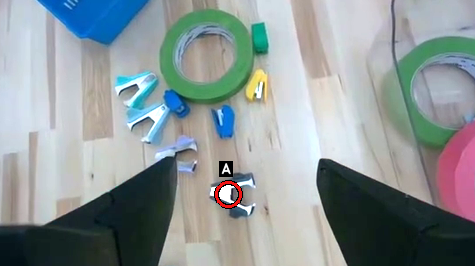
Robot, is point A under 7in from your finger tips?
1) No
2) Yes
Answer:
1
